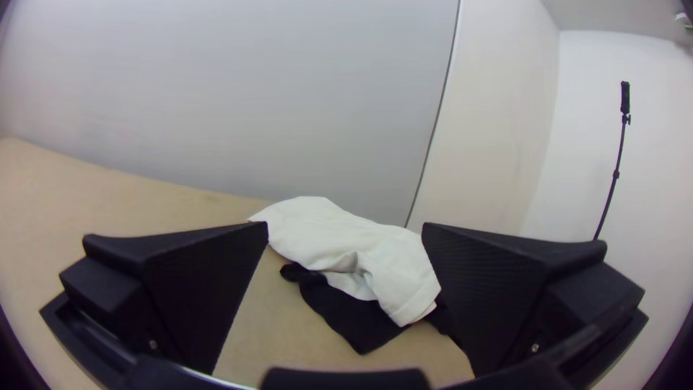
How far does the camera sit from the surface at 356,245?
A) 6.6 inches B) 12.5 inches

B) 12.5 inches

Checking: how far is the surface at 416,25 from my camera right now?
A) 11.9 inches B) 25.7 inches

B) 25.7 inches

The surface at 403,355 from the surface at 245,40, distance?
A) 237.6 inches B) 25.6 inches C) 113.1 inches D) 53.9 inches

B) 25.6 inches

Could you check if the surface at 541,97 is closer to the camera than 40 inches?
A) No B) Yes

B) Yes

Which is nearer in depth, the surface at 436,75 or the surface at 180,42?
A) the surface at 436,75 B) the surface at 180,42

B) the surface at 180,42

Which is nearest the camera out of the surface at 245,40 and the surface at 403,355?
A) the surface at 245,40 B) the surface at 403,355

B) the surface at 403,355

